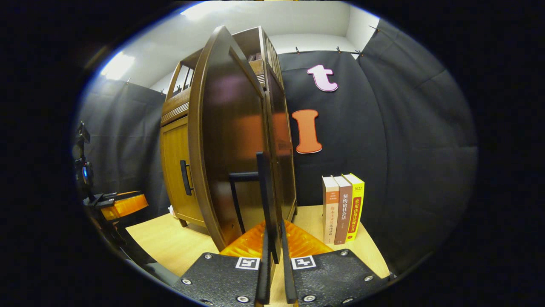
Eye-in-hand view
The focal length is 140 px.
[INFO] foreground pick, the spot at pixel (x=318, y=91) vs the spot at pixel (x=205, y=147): The spot at pixel (x=205, y=147)
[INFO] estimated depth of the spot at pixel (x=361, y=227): 432 millimeters
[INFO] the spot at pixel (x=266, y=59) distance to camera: 377 millimeters
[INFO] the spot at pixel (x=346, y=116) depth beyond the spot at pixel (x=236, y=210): 660 millimeters
